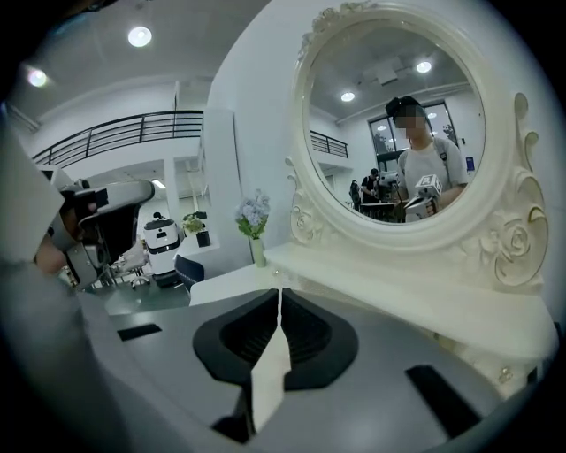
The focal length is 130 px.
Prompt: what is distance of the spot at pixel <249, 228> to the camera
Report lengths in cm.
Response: 50.0

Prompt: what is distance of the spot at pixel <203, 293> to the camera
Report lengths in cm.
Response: 40.1

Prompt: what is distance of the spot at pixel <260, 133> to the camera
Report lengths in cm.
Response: 62.6

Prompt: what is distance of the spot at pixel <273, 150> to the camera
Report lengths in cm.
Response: 56.0

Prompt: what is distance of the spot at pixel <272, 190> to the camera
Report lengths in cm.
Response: 63.9

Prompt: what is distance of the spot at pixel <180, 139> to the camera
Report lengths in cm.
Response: 222.5

